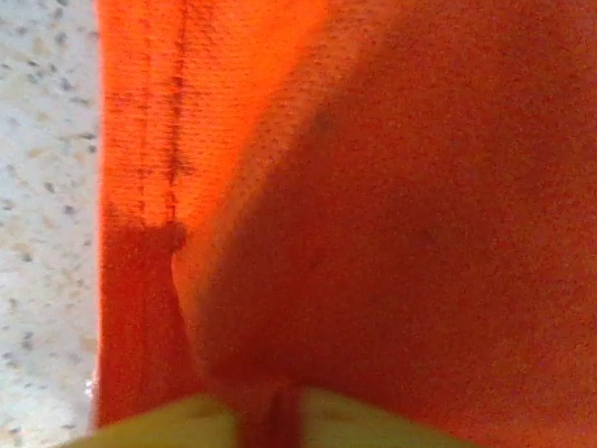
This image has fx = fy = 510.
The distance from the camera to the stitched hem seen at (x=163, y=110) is 0.092 m.
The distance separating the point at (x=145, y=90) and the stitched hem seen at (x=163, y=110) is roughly 0.005 m.
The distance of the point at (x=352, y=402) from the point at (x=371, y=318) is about 0.020 m.
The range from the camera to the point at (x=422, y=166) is 0.096 m.
